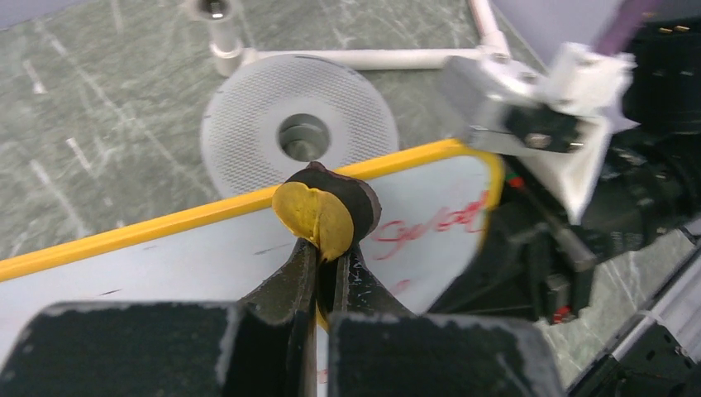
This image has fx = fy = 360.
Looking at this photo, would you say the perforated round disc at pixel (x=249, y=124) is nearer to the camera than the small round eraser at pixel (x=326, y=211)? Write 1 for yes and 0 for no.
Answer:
0
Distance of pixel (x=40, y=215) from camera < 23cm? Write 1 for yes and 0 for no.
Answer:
0
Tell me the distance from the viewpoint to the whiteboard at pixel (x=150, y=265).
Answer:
14.0cm
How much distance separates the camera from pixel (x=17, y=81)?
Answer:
39.3cm
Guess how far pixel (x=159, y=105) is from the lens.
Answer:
41.5cm
